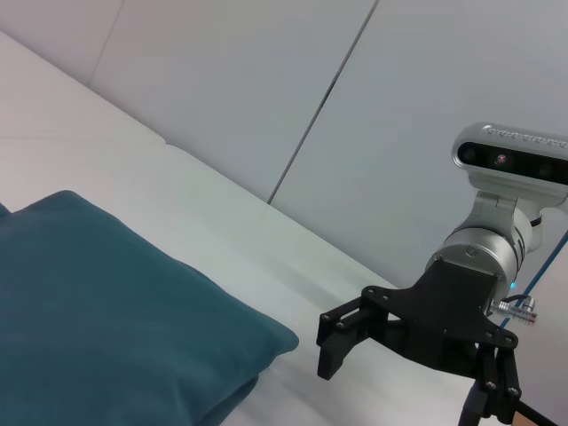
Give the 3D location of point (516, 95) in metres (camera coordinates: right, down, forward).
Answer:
(0.323, -0.165, 0.739)

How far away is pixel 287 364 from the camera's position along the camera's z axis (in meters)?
0.44

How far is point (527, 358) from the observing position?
79.2cm

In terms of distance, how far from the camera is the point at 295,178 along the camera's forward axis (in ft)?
2.80

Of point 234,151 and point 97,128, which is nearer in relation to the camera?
point 97,128

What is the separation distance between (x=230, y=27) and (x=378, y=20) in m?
0.23

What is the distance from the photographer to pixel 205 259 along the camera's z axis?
0.54 m

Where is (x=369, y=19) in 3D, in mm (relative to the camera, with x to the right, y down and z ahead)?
(131, -284, 785)

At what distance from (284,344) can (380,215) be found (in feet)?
1.56

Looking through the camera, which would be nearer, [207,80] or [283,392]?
[283,392]

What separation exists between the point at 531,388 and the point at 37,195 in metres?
0.71

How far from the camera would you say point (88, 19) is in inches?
36.16

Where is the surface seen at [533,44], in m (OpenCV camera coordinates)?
(0.339, -0.229, 0.725)

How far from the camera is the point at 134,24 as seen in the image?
35.28 inches

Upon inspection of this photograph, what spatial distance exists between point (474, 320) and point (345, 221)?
20.00 inches

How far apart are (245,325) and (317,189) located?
0.51 m

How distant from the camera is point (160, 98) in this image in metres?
0.90

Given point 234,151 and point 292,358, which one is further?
point 234,151

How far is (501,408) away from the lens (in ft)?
0.98

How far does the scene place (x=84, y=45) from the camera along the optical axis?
3.044 feet

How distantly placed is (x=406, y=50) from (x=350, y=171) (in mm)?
190

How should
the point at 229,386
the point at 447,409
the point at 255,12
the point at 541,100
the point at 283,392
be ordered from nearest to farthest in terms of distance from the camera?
the point at 229,386 < the point at 283,392 < the point at 447,409 < the point at 541,100 < the point at 255,12

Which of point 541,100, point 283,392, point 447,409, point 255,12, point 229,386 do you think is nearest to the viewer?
point 229,386
